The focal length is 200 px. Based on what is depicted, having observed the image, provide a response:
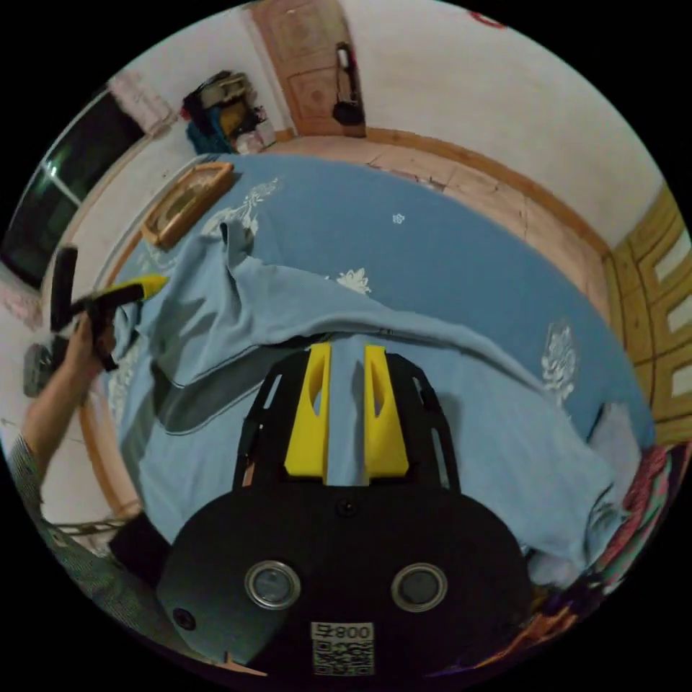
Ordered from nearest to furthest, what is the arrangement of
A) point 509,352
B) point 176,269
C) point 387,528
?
1. point 387,528
2. point 509,352
3. point 176,269

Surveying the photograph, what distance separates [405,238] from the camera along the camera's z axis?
274mm

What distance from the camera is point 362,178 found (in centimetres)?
32.1

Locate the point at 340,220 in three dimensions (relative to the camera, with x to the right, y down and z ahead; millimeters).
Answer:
(-12, -222, 300)

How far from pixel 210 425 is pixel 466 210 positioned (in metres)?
0.557

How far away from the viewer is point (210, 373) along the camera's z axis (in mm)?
260

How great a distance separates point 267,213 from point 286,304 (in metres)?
0.242

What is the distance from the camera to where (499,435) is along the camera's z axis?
0.663 ft

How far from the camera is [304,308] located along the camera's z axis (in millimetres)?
256

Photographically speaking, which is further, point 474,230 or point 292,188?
point 292,188

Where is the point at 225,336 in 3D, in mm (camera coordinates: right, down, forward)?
(-181, -23, 267)

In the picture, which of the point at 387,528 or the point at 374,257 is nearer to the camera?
the point at 387,528

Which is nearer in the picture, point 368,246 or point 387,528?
point 387,528

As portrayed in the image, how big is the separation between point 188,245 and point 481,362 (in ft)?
1.766

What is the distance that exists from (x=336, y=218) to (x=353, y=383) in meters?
0.276

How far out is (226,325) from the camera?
0.278m

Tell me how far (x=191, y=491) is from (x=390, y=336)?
40.4cm

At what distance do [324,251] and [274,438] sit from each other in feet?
0.947

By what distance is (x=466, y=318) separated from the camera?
23.8cm

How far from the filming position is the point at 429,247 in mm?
266

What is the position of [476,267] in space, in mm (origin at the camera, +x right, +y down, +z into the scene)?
(192, -126, 250)

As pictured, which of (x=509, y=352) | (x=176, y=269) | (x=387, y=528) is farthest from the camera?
(x=176, y=269)

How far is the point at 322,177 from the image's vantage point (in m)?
0.340
